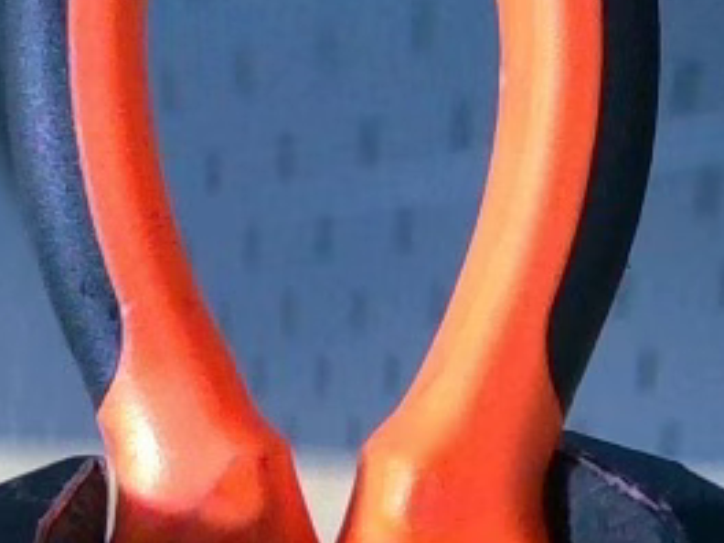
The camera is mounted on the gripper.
**Question:** Estimate how far the spot at pixel [445, 344] lies from the spot at pixel [558, 289] in the physical scene. Reply in plain English.
**Answer:** Taking depth into account, the spot at pixel [558, 289] and the spot at pixel [445, 344] are 1.0 centimetres apart.

**Question:** Checking: how far is the spot at pixel [31, 157] from my camera right now? Reply in plain English.
**Answer:** Relative to the camera, the spot at pixel [31, 157] sits at a depth of 9.0 centimetres.

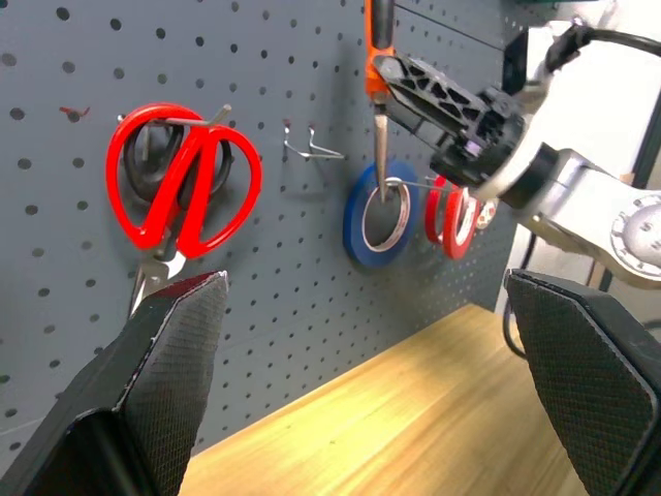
**Question:** Estimate how far the spot at pixel [501, 155] lies from the spot at pixel [132, 229] in the physical scene. Reply in plain English.
**Answer:** Taking depth into account, the spot at pixel [132, 229] and the spot at pixel [501, 155] are 22.8 centimetres apart.

**Question:** Checking: how far is the spot at pixel [501, 155] from my camera right now? Reply in plain English.
**Answer:** Relative to the camera, the spot at pixel [501, 155] sits at a depth of 26.0 centimetres.

